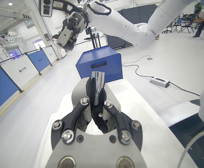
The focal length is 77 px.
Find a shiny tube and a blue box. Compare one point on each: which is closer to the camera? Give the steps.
Shiny tube: pixel (98, 81), depth ≈ 11.0 cm
Blue box: pixel (98, 63), depth ≈ 67.5 cm
Compare the depths: 11.0 < 67.5
Closer to the camera: shiny tube
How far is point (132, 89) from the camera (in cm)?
55.1
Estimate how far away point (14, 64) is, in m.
2.622
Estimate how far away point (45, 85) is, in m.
2.572
